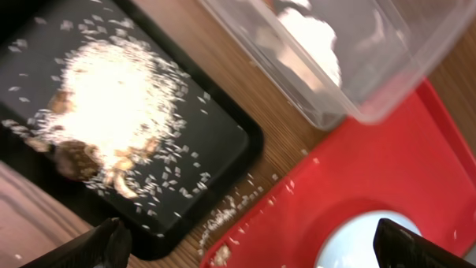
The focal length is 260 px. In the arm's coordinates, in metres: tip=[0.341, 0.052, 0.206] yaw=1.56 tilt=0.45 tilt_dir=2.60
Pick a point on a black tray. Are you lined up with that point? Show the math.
Black tray: pixel (221, 135)
Where the gripper would land: (209, 156)
Gap right in the picture: about 0.015 m
Gap up in the picture: about 0.024 m
Picture right, in the arm's axes = (cos(yaw), sin(yaw)) = (cos(1.56), sin(1.56)) = (0.011, 1.000)
Picture up, in the arm's axes = (-sin(yaw), cos(yaw)) = (-1.000, 0.011)
Move = gap right * picture right + gap up * picture up = 0.015 * (0.011, 1.000) + 0.024 * (-1.000, 0.011) = (-0.024, 0.015) m
Goal = tip + move = (0.341, 0.052) + (-0.024, 0.015) = (0.317, 0.067) m
Length of the move = sqrt((-0.024)^2 + 0.015^2) = 0.028 m
Lined up (within 0.02 m)? 0.028 >= 0.02, so no
